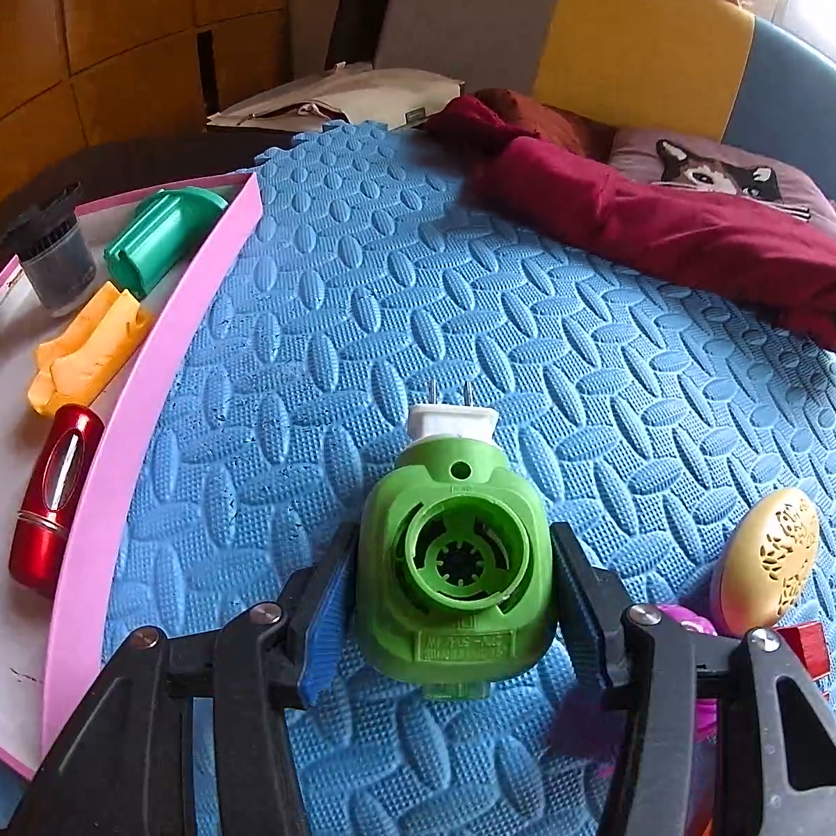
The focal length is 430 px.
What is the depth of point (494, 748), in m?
0.10
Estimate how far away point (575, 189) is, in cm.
21.6
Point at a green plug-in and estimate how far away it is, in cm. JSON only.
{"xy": [453, 589], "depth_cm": 9.1}
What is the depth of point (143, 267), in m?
0.16
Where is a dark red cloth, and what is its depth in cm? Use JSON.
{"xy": [734, 247], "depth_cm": 20.4}
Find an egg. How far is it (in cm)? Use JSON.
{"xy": [766, 564], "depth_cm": 10.5}
